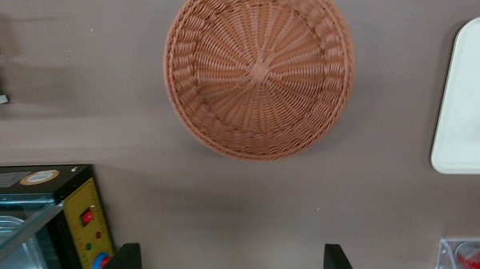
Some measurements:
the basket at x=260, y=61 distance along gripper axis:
38 centimeters
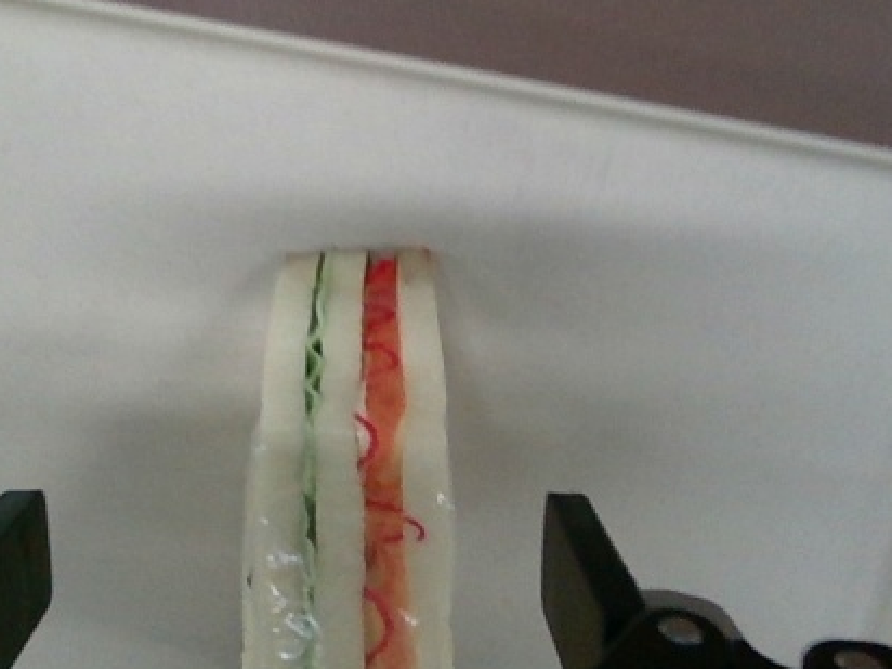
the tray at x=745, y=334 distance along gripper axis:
11 centimeters
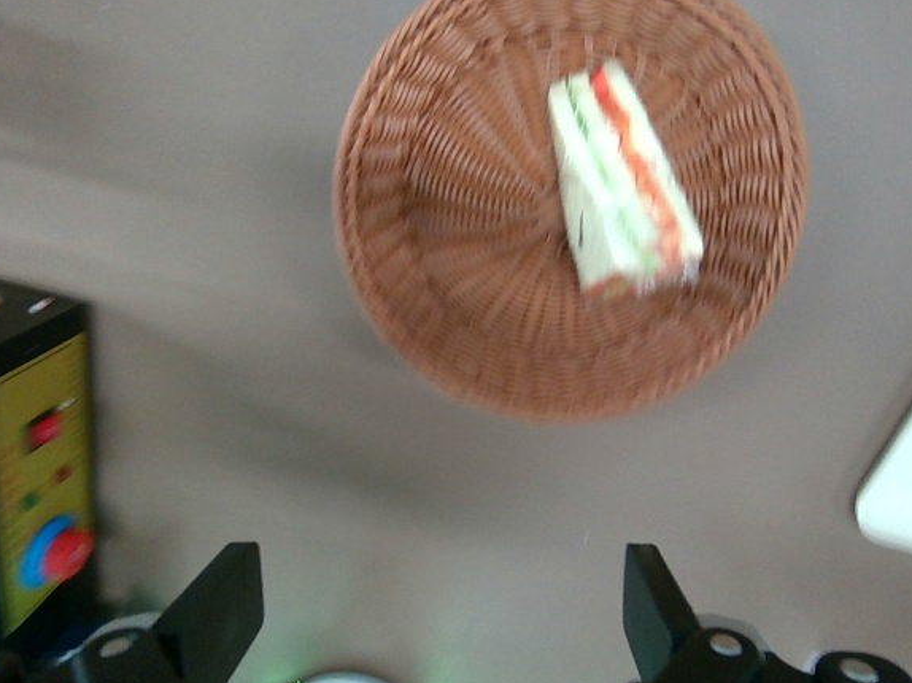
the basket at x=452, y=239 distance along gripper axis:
30 centimeters
